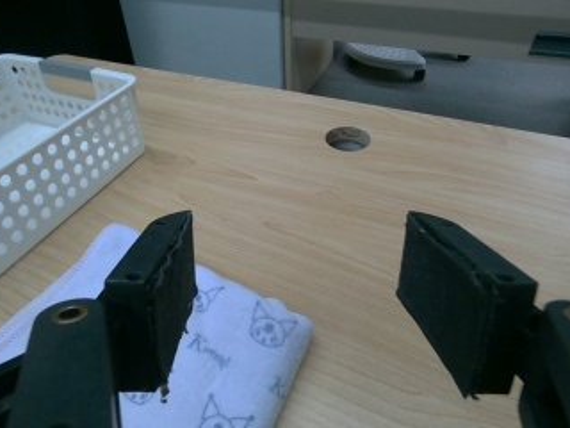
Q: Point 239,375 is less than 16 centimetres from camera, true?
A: no
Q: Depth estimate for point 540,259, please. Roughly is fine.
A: approximately 0.30 metres
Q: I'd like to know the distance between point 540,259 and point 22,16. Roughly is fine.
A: approximately 1.50 metres
